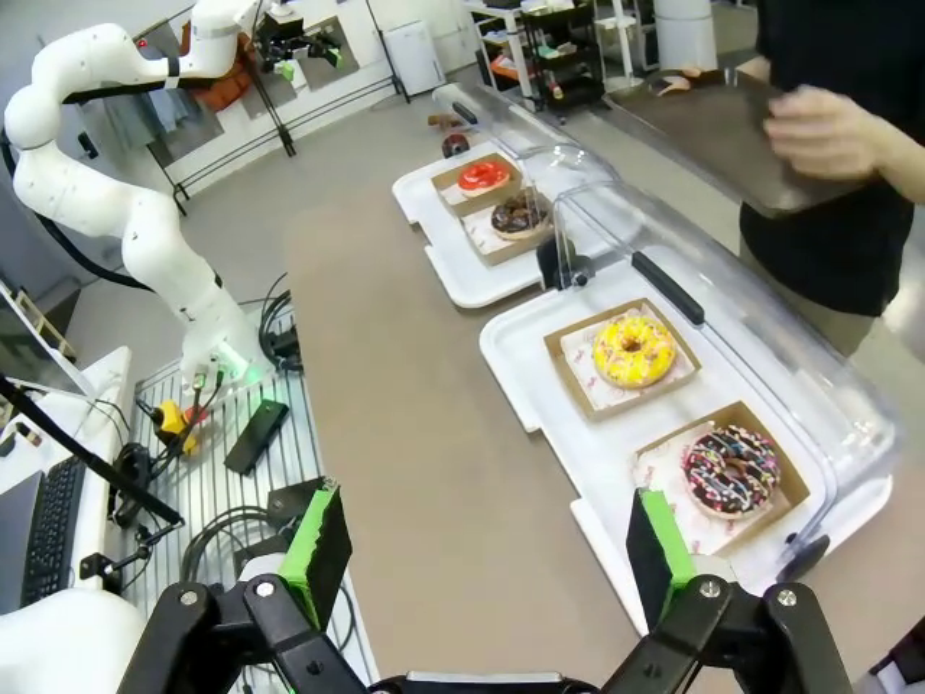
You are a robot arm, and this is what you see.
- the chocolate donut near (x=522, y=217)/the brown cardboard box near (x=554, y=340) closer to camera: the brown cardboard box
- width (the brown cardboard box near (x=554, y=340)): 5.8 inches
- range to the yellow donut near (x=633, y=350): 23.0 inches
